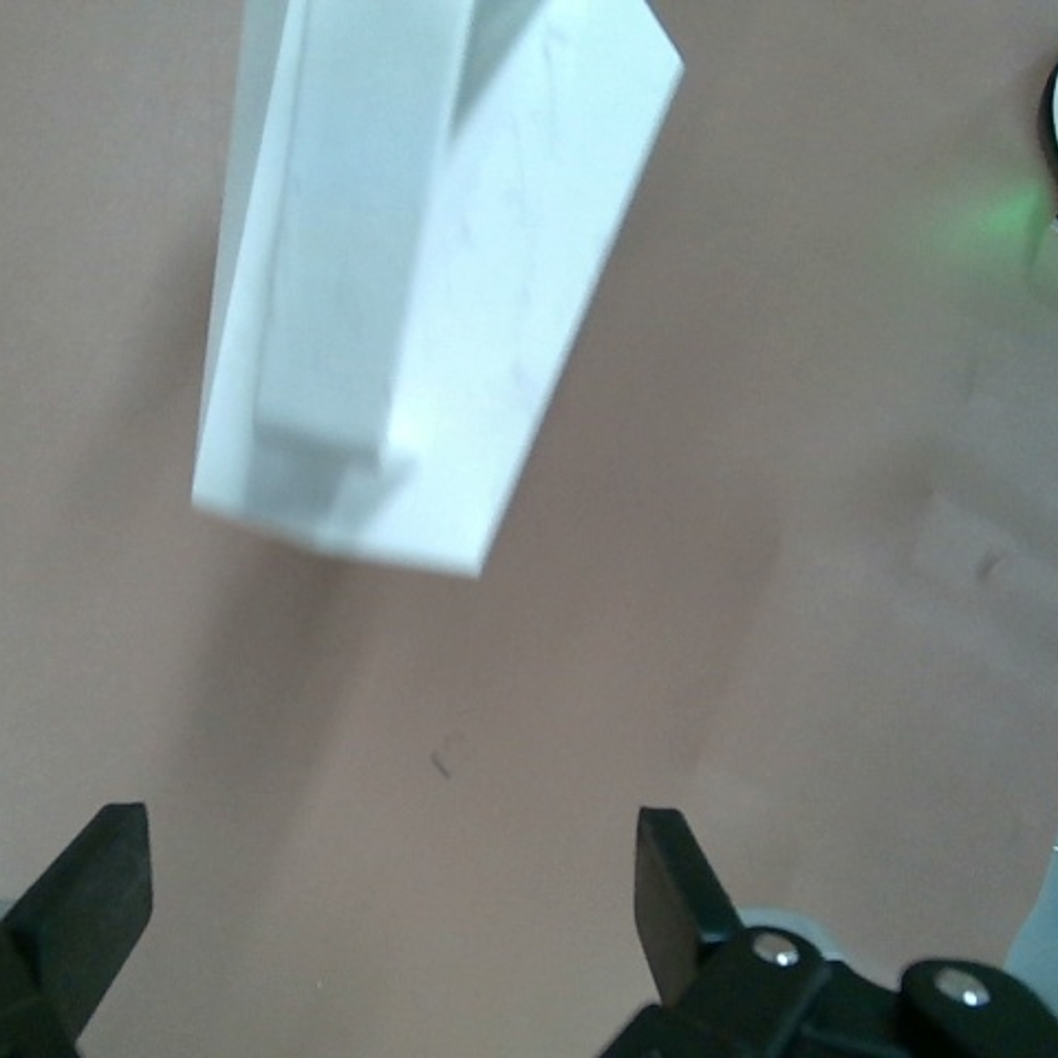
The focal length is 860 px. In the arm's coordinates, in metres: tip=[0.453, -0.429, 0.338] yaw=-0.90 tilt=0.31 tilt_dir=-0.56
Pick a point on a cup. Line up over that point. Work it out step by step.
Cup: pixel (415, 289)
Where the gripper would land: (257, 655)
Gap right in the picture: about 0.018 m
Gap up in the picture: about 0.124 m
Picture right, in the arm's axes = (cos(yaw), sin(yaw)) = (cos(-0.90), sin(-0.90)) = (0.622, -0.783)
Picture up, in the arm's axes = (-sin(yaw), cos(yaw)) = (0.783, 0.622)
Move = gap right * picture right + gap up * picture up = 0.018 * (0.622, -0.783) + 0.124 * (0.783, 0.622) = (0.108, 0.063) m
Goal = tip + move = (0.453, -0.429) + (0.108, 0.063) = (0.561, -0.366) m
Length of the move = sqrt(0.108^2 + 0.063^2) = 0.125 m
Lined up before moving (within 0.02 m)? 0.125 >= 0.02, so no
